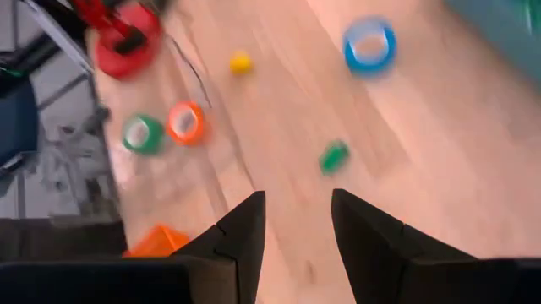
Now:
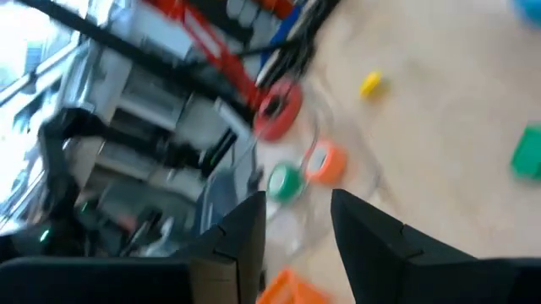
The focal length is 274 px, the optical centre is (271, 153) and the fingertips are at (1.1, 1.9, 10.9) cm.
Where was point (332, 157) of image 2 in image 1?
[199, 123]
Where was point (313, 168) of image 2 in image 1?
[178, 128]
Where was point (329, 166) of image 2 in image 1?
[196, 133]
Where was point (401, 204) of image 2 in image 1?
[253, 176]
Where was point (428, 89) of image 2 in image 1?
[283, 87]
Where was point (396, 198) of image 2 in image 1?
[251, 171]
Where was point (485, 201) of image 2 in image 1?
[303, 182]
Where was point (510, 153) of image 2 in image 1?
[319, 156]
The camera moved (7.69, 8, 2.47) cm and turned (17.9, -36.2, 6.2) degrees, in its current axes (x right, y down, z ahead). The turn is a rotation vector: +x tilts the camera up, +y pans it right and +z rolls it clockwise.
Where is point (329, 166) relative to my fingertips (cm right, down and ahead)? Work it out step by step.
Match in image 1: (196, 133)
Lens distortion: small
With the camera's turn undone = (196, 133) rotated by (-17.9, 36.2, -6.2) degrees = (381, 222)
Disparity in y = 222 − 166 = 56 px
Pixels from centre = 222 − 153 = 69 px
Depth = (focal length × move down − pixels from centre × move ahead) / disparity = (274 × 8 − 69 × 2.47) / 56 = (2192 − 170.43) / 56 = 2021.57 / 56 = 36.1 cm
Right of the camera = (x − centre x) × depth / focal length = (329 − 271) × 36.1 / 274 = 7.6 cm
Down from the camera = (y − centre y) × depth / focal length = (166 − 153) × 36.1 / 274 = 1.7 cm
From the fingertips = (right, down, depth) − fingertips = (7.6, 1.7, 36.1) − (1.1, 1.9, 10.9) = (6.5, -0.2, 25.2) cm
Between the fingers? no
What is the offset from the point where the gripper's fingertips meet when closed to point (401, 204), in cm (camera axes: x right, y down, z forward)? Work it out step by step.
Match in image 1: (253, 176)
Lens distortion: small
With the camera's turn undone = (253, 176) rotated by (-17.9, 36.2, -6.2) degrees = (464, 276)
Disparity in y = 276 − 204 = 72 px
Pixels from centre = 276 − 153 = 123 px
Depth = (focal length × move down − pixels from centre × move ahead) / disparity = (274 × 8 − 123 × 2.47) / 72 = (2192 − 303.81) / 72 = 1888.19 / 72 = 26.2 cm
Right of the camera = (x − centre x) × depth / focal length = (401 − 271) × 26.2 / 274 = 12.4 cm
Down from the camera = (y − centre y) × depth / focal length = (204 − 153) × 26.2 / 274 = 4.9 cm
From the fingertips = (right, down, depth) − fingertips = (12.4, 4.9, 26.2) − (1.1, 1.9, 10.9) = (11.3, 3.0, 15.3) cm
Between the fingers? no
